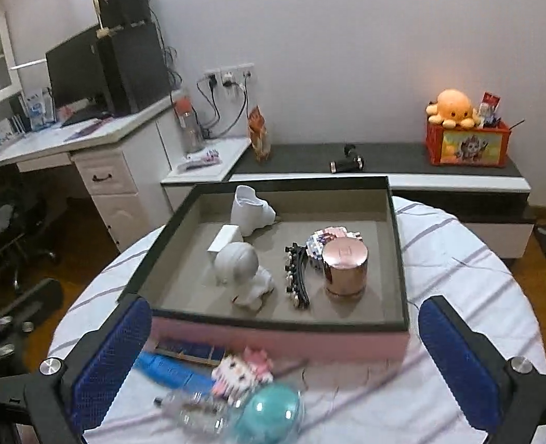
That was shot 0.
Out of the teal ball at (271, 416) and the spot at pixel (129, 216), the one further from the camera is the spot at pixel (129, 216).
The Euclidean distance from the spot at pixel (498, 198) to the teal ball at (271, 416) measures 1.144 meters.
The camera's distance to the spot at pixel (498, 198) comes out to 0.968 meters.
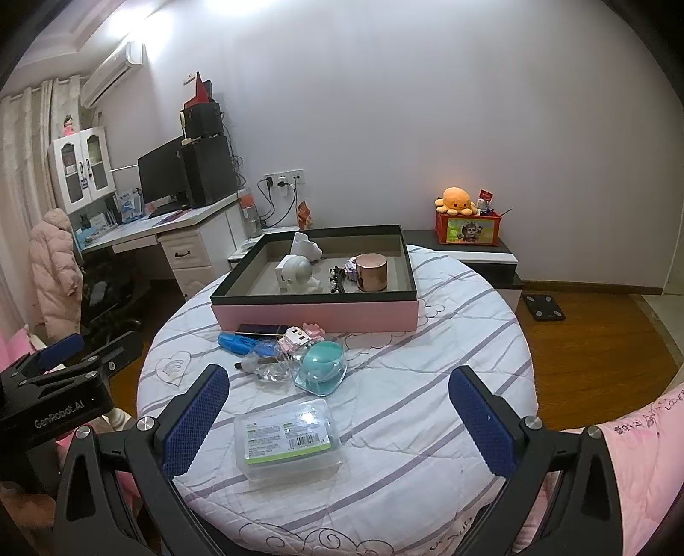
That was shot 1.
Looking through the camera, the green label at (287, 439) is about 0.190 meters away.
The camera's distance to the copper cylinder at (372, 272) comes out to 0.366 meters.
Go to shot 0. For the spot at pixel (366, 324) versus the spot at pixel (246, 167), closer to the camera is the spot at pixel (366, 324).
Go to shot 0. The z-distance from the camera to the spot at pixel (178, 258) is 0.413 meters.
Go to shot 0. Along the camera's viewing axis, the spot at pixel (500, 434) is 0.042 meters out.
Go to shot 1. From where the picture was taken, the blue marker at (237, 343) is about 0.324 meters away.
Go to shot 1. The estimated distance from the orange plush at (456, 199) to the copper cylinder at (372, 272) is 1.011 meters.
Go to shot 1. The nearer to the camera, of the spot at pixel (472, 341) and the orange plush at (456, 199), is the spot at pixel (472, 341).
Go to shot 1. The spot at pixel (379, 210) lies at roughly 1.427 meters from the camera.
